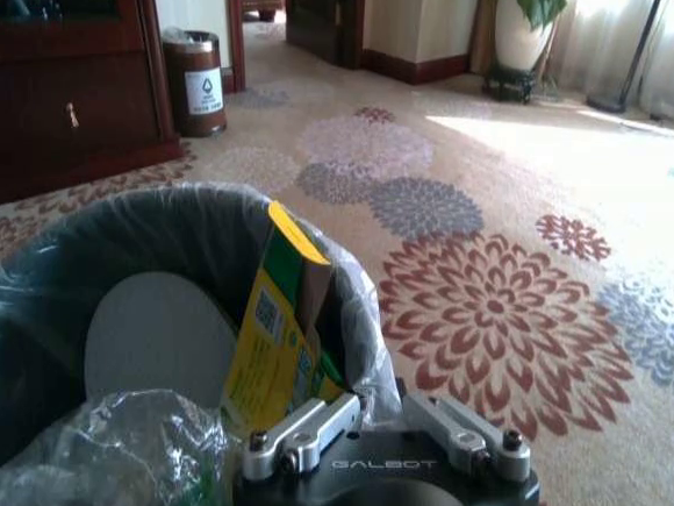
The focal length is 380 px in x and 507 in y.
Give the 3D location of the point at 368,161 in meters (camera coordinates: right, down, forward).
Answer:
(0.124, -0.264, 1.458)

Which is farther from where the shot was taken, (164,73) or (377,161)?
(377,161)

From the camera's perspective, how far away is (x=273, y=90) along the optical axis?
206.2cm

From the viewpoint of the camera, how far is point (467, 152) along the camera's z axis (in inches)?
61.54

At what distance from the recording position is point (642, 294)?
93.5 cm

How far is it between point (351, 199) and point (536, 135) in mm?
1101

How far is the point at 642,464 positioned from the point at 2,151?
160.2 cm

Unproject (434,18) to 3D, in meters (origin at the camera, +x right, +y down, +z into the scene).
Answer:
(0.589, -1.064, 2.284)

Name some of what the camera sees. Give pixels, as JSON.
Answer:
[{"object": "trash bin", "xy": [186, 228]}, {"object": "pale round disc", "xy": [151, 335]}, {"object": "yellow-and-green carton", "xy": [273, 328]}]

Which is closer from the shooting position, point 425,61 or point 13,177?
point 13,177

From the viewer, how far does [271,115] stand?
176.9cm

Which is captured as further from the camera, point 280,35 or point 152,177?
point 280,35

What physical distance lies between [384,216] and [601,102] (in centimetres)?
188.3

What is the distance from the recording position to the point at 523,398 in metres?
0.70

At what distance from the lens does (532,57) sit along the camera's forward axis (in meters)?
2.10

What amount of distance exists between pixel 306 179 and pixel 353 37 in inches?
57.02

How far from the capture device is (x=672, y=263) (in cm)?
104.8

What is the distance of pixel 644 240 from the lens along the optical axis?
3.720 ft
